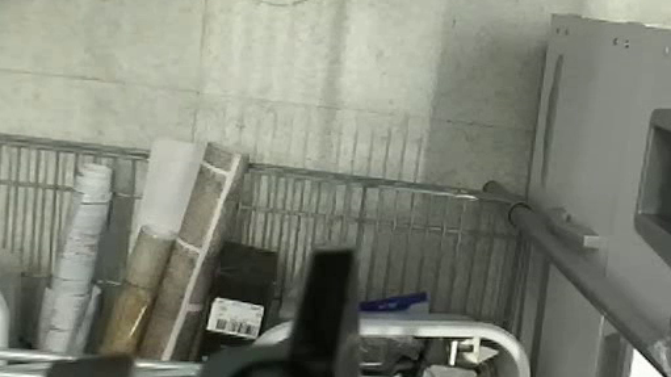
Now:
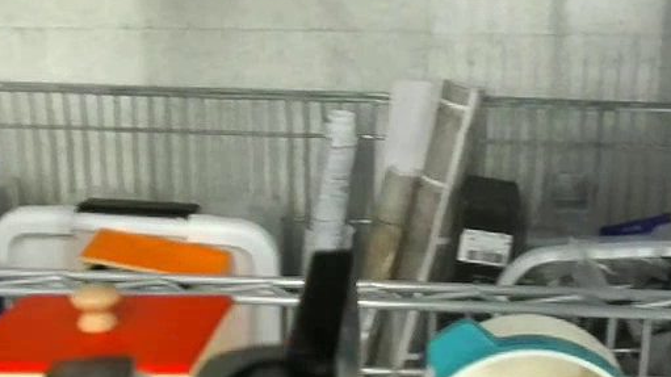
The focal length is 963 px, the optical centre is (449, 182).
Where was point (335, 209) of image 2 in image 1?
[80, 268]
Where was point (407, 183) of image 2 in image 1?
[161, 246]
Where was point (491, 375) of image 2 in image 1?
out of view
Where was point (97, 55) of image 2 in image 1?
out of view
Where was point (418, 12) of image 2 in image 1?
[189, 71]
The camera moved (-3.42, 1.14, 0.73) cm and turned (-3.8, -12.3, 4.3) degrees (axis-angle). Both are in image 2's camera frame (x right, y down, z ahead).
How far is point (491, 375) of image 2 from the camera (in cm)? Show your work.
Match in image 1: out of view, so can't triangulate
Depth ≈ 51.4 cm
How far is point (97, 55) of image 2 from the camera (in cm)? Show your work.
Match in image 1: out of view, so can't triangulate
Depth ≈ 120.6 cm
